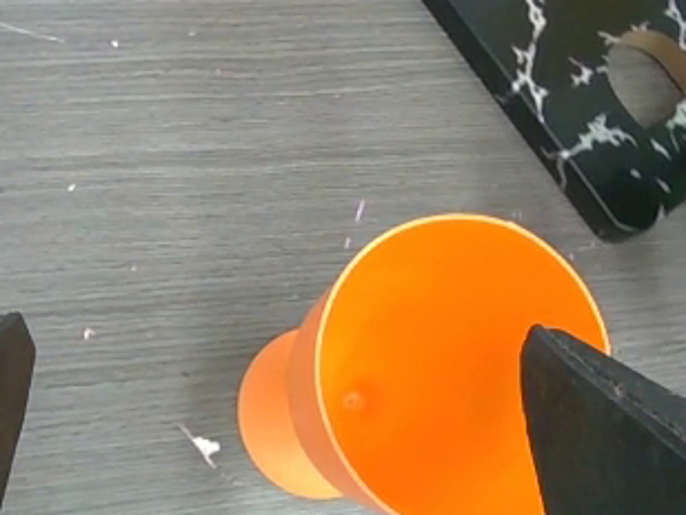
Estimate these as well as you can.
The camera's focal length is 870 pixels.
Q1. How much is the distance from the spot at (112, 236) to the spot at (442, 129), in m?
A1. Looks like 0.168 m.

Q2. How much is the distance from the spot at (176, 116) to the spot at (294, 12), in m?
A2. Looks like 0.081 m.

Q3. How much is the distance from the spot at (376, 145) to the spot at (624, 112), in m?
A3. Looks like 0.125 m.

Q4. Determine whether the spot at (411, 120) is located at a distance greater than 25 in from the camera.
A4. No.

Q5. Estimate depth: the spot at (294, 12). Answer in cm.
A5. Its depth is about 42.5 cm.

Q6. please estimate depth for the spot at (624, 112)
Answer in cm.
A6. Depth: 43.6 cm.

